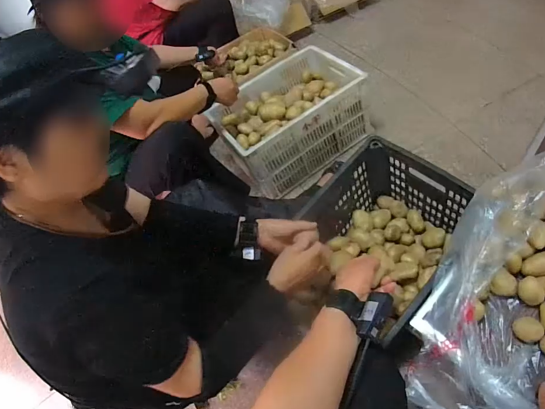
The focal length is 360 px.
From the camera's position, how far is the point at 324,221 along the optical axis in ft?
3.17

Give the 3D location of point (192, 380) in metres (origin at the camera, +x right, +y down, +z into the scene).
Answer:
(-0.125, 0.256, 0.481)

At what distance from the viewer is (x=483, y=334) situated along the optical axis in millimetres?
566

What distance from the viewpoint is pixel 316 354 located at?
0.38 metres

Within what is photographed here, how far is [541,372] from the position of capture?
19.19 inches

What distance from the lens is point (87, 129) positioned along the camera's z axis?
41.5 cm

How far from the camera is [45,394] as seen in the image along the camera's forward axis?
115.0cm

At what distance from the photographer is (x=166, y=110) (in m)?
0.92

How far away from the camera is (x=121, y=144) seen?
1.04 metres

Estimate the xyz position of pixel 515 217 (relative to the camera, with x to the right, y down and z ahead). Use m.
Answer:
(0.441, 0.007, 0.550)

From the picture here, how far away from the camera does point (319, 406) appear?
34.8cm

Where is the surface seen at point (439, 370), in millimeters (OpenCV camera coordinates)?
(331, 320, 600)
